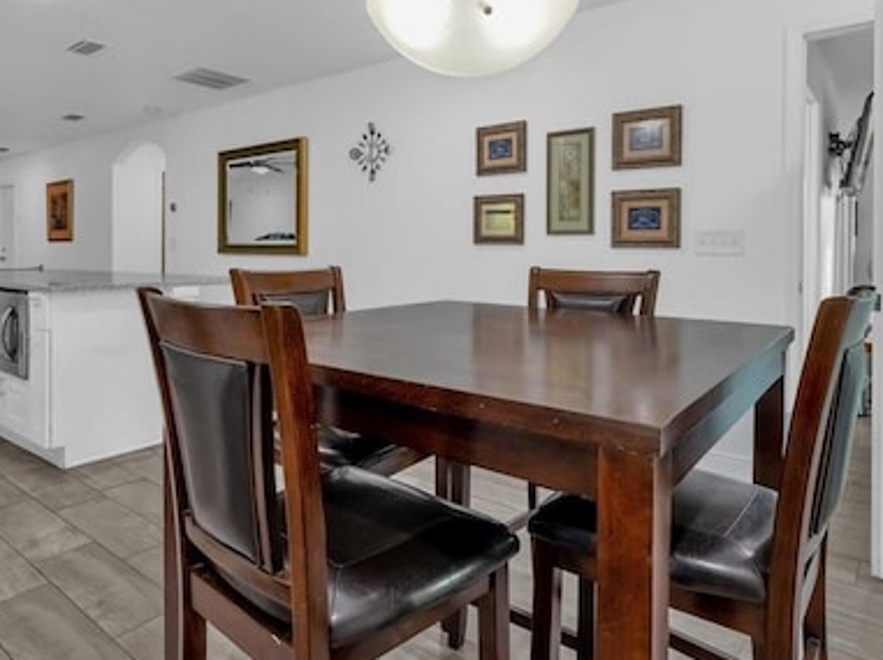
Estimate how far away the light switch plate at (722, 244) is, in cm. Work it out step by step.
Edge pixels: (692, 243), (745, 243)
Real span ≈ 25.1 cm
Apparent span = 745 − 692 = 53 px
Focal length ≈ 630 px
Depth = focal length × real span / apparent span = 630 × 25.1 / 53 = 298.4 cm
